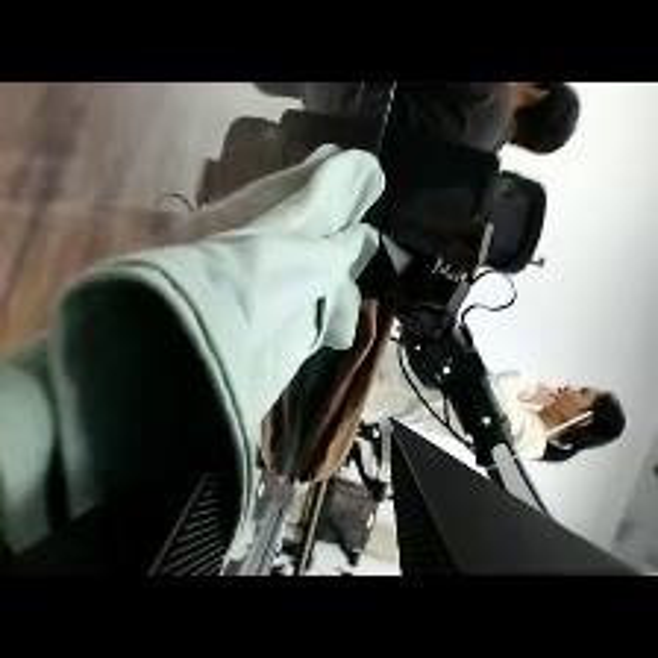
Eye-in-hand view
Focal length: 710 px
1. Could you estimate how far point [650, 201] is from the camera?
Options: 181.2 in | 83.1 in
181.2 in
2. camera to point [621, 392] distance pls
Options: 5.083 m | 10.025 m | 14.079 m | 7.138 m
5.083 m
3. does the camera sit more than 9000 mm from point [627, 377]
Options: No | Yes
No
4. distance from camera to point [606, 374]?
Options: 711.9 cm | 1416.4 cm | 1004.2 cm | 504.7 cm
504.7 cm
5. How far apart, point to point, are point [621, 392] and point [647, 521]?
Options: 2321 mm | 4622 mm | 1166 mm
1166 mm
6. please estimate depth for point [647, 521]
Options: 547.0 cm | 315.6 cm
547.0 cm
